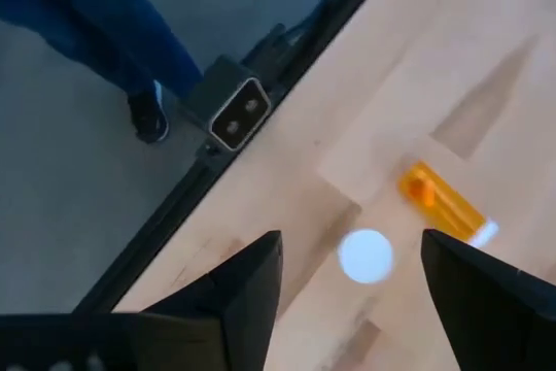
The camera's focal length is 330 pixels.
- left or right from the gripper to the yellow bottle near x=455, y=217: right
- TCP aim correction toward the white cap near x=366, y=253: right 0.4 inches / down 1.3 inches
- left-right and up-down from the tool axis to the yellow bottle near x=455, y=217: right 2.8 inches / down 1.4 inches
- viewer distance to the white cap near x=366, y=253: 6.4 inches
